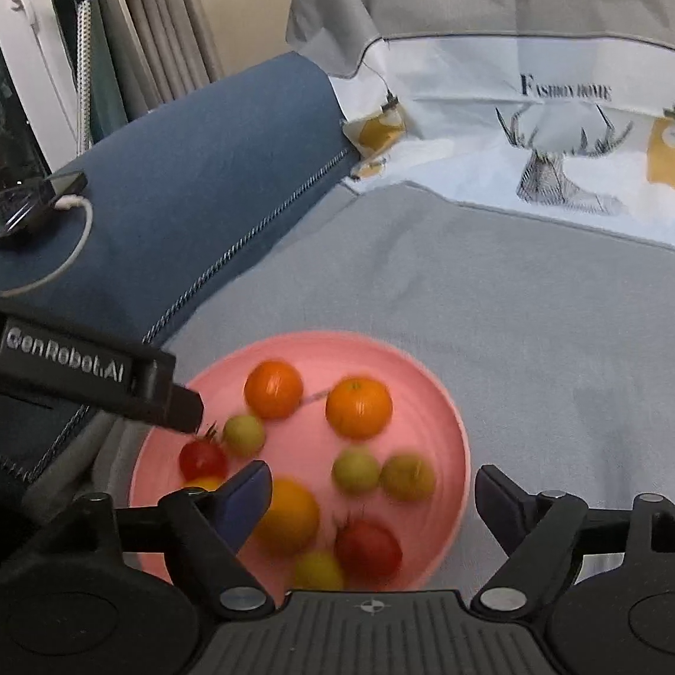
The pink plate at column 301, row 450 doesn't move. Which direction in the frame, up or down, does the charging phone have to travel to reach it? -> Down
Do you think the yellow-green round fruit at column 409, row 479 is narrow enough for the gripper fingers if they open to 1 cm? -> No
With the pink plate at column 301, row 450 as the reference, is the charging phone to its left or right in the image? -> Left
Toward which side of the frame must the pink plate at column 301, row 450 be moved to get to the yellow-green round fruit at column 409, row 479? Say left or right. -> Right
To bring the yellow-green round fruit at column 409, row 479 over to the charging phone, does the robot need to move it down or up in the image? -> Up
